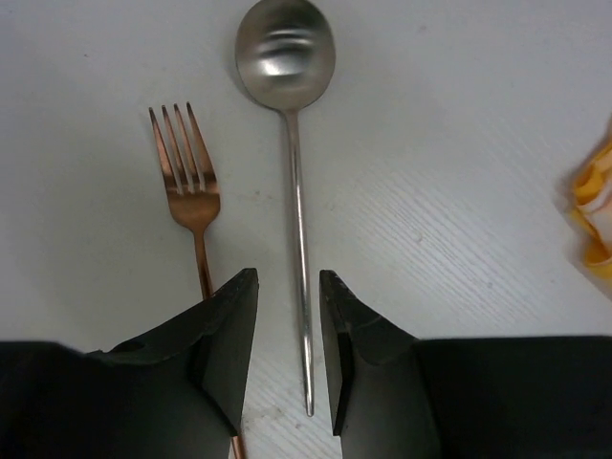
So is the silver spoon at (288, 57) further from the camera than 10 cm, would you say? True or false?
true
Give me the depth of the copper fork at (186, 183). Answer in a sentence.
It's about 18.8 cm away.
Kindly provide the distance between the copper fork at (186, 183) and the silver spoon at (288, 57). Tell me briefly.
approx 7.8 cm
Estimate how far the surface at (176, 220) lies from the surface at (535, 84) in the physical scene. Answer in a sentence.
It's about 20.6 cm.
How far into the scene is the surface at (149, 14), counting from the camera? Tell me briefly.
Depth: 18.7 cm.
